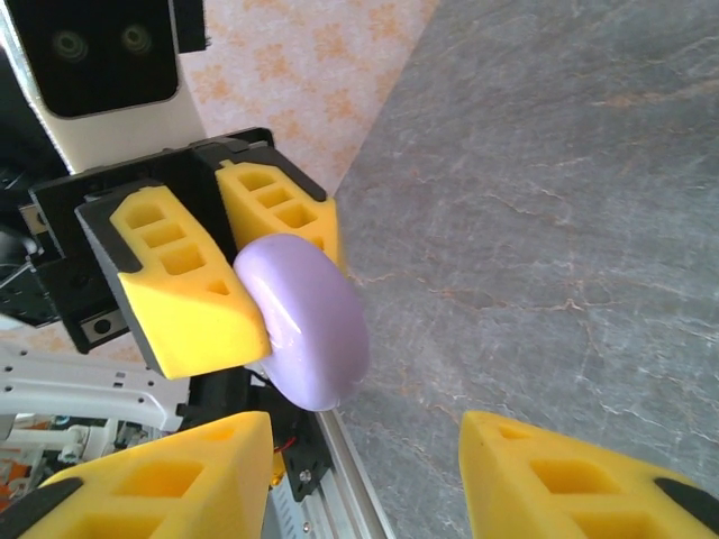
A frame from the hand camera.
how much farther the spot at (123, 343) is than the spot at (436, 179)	25.4 cm
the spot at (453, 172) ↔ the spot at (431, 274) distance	11.5 cm
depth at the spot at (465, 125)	48.1 cm
